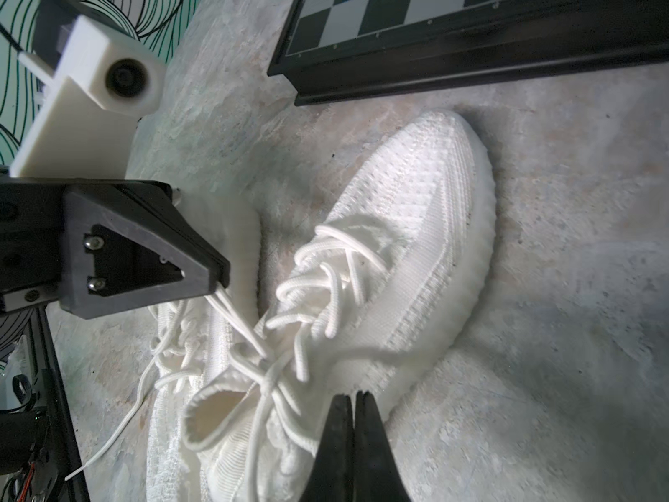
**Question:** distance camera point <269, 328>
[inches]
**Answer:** 5 inches

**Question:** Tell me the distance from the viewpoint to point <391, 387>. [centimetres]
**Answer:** 13 centimetres

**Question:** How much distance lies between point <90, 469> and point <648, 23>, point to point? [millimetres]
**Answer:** 542 millimetres

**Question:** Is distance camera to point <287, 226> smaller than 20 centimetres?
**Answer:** no

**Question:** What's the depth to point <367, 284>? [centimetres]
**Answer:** 14 centimetres

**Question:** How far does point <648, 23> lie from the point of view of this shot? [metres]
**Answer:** 0.12 metres

